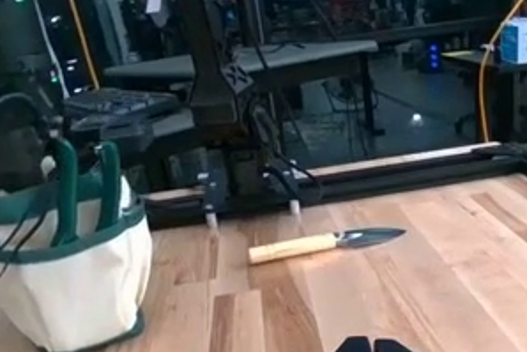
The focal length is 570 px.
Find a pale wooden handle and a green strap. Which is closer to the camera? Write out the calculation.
Pale wooden handle: pixel (317, 243), depth ≈ 61.4 cm
Green strap: pixel (64, 154), depth ≈ 40.1 cm
Depths: 40.1 < 61.4
Closer to the camera: green strap
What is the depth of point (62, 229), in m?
0.41
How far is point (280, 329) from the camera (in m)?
0.48
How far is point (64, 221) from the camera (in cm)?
40.4
